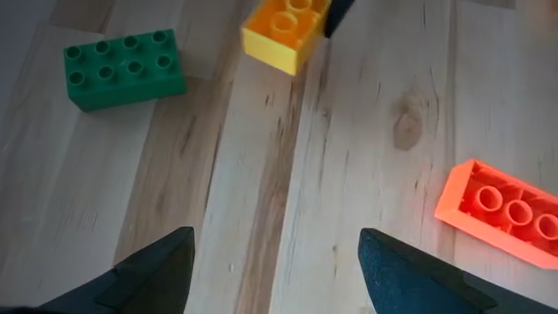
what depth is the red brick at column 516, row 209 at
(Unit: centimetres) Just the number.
17.1

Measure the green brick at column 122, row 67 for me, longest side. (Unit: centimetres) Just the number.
6.3

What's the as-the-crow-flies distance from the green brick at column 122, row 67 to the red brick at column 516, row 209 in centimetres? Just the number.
22.4

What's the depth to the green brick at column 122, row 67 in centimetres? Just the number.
18.3

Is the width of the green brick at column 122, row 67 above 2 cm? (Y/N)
Y.

